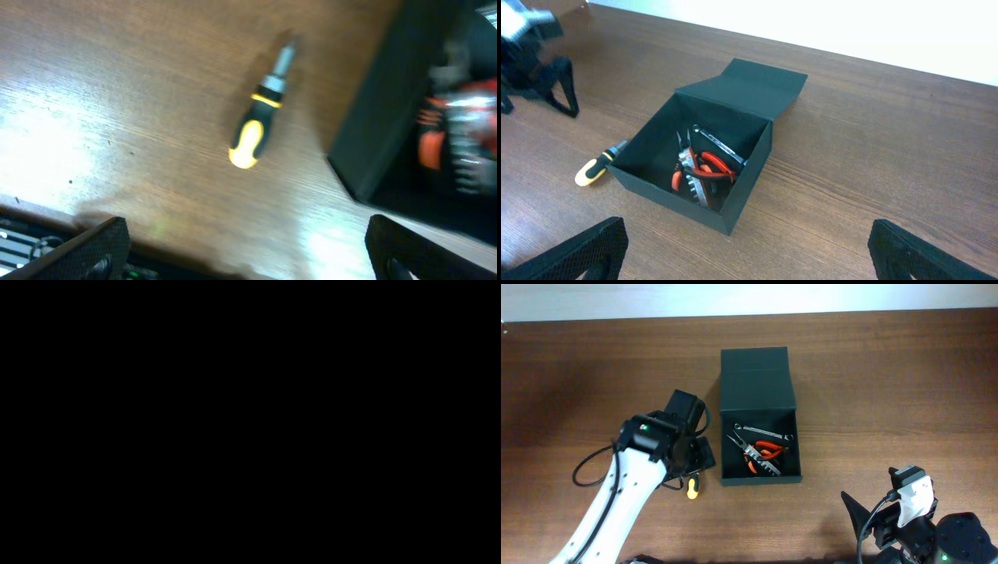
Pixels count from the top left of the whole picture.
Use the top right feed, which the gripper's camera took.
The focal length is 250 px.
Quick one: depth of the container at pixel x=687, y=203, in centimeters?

~34.7 centimeters.

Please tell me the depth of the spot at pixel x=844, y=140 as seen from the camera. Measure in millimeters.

~488 millimeters.

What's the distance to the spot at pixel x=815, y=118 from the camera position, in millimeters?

~529 millimeters.

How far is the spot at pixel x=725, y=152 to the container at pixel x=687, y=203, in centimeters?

~15.3 centimeters.

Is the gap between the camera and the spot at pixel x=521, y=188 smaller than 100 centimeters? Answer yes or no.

Yes.

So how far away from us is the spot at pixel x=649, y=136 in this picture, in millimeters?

~450 millimeters.

